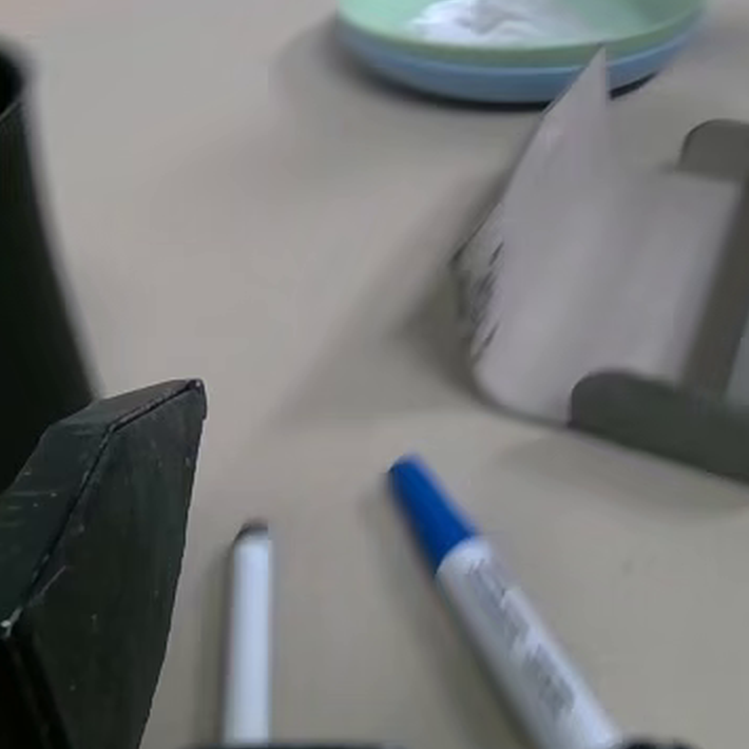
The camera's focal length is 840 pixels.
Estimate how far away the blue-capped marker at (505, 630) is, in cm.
16.8
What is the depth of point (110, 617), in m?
0.070
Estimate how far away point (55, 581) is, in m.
0.061
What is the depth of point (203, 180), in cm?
31.0
